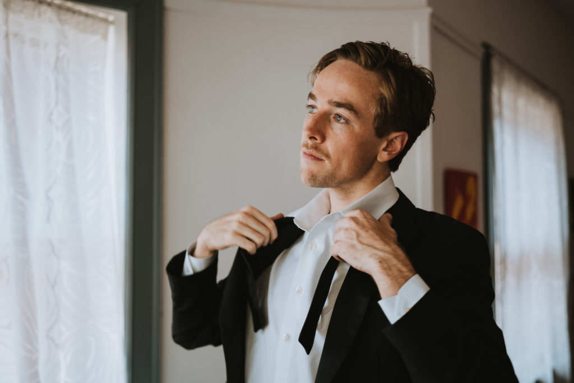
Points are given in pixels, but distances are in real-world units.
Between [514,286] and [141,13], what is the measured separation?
303 cm

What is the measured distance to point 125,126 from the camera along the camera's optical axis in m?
1.92

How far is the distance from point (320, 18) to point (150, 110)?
0.96 meters

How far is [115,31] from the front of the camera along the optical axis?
75.1 inches

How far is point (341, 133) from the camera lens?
46.4 inches

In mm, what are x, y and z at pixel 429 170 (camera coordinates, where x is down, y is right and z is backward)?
(-112, 753, -2287)

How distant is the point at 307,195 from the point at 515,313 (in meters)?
2.04

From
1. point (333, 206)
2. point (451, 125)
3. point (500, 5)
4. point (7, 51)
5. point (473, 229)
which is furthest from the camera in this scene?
point (500, 5)

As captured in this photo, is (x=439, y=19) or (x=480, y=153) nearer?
(x=439, y=19)

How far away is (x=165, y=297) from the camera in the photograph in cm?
194

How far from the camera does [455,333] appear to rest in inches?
32.8

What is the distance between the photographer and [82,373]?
171cm

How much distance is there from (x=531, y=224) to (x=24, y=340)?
11.5 ft

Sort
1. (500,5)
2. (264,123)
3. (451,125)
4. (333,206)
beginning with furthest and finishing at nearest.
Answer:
(500,5)
(451,125)
(264,123)
(333,206)

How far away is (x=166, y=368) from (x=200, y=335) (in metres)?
0.73

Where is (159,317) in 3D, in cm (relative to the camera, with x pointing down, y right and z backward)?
(55, -56, -191)

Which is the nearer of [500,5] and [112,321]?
[112,321]

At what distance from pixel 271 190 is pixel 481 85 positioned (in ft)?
5.96

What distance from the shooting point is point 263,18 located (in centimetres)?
212

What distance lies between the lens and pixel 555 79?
4.31 meters

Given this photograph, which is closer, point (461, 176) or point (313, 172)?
point (313, 172)

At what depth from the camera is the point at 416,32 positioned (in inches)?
89.5

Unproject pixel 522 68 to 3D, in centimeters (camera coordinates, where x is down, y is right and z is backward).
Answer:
(-101, 194, -357)
